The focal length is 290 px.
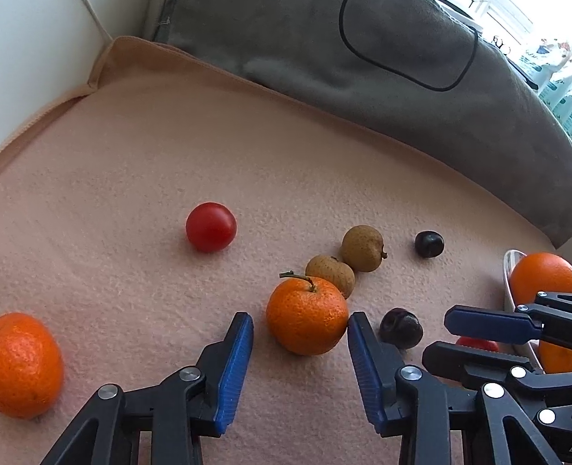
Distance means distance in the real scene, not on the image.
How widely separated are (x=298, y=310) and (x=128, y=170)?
137 mm

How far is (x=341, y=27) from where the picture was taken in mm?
201

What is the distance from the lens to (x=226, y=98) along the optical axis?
261 millimetres

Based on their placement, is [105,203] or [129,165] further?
[129,165]

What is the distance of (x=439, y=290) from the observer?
19.1cm

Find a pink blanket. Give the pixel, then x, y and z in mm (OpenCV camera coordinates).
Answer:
(121, 180), at (-101, -33, 153)

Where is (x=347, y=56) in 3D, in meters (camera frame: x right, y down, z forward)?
(0.061, -0.184, 0.250)

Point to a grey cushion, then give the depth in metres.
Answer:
[353,32], 0.229 metres

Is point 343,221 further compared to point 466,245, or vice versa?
point 466,245

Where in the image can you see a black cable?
[402,74]

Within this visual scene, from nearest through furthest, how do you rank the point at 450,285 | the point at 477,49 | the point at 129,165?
the point at 129,165, the point at 450,285, the point at 477,49

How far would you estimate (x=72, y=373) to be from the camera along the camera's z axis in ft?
0.26

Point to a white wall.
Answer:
(6, 32)

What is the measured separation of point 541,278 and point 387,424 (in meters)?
0.22

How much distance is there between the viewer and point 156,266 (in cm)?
12.7

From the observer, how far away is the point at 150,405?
0.07 metres

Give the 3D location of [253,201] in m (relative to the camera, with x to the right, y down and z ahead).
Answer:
(-0.021, -0.019, 0.180)

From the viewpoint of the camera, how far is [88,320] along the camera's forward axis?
0.315ft

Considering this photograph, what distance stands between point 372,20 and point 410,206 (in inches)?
7.63

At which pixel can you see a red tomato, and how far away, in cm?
(210, 227), 13.4 cm

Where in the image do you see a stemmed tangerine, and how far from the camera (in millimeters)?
[307,316], 110 millimeters

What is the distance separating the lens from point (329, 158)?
250 mm

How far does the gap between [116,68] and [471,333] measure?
1.199 ft
